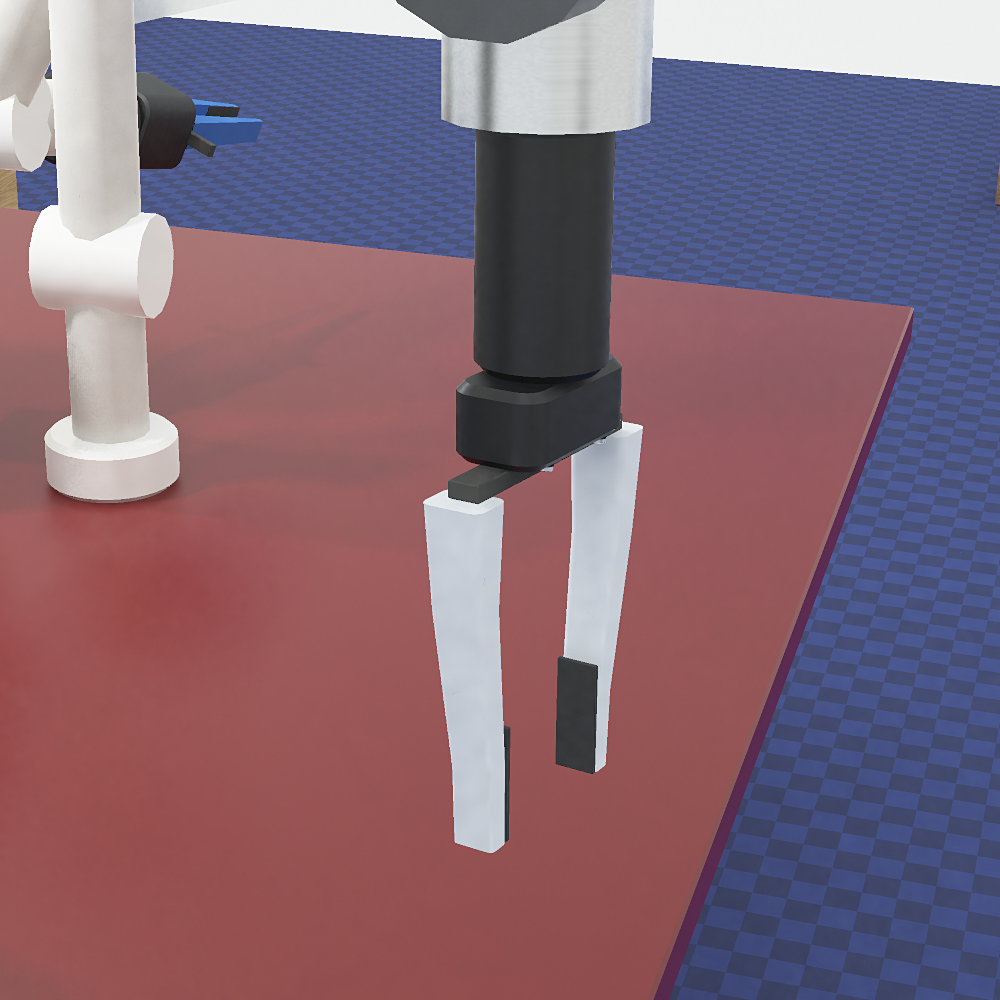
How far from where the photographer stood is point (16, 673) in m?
1.156

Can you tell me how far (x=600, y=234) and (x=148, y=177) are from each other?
3.916m

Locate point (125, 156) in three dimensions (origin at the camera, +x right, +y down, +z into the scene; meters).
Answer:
(-0.227, -0.208, 1.303)

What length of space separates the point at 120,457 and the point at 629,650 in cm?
36.5

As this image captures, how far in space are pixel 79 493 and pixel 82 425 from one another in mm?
43

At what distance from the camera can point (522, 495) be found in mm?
1393

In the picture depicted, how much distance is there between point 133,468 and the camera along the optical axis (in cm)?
135.8

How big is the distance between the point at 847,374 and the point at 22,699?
28.93 inches

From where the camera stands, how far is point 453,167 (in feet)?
15.005

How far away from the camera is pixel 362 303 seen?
174.7 centimetres

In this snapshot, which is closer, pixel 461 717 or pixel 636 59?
pixel 636 59

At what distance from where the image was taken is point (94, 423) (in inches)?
53.56

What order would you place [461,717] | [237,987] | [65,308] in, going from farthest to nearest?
1. [65,308]
2. [237,987]
3. [461,717]

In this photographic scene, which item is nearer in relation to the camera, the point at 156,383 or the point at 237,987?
the point at 237,987

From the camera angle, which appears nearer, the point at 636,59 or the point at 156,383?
the point at 636,59

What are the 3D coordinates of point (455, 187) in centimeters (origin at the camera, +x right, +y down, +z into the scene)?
(-9.2, -64.3, 442.7)

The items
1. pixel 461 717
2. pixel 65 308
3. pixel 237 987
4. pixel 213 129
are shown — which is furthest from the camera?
pixel 213 129

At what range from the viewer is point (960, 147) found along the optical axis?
15.862ft

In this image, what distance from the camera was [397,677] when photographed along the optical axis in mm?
1162

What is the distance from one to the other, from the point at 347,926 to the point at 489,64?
461 mm

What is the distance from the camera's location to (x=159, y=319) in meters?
1.699

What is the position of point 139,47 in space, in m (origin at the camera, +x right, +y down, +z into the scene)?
(-0.942, -1.182, 5.620)

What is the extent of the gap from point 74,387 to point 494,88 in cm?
79.1
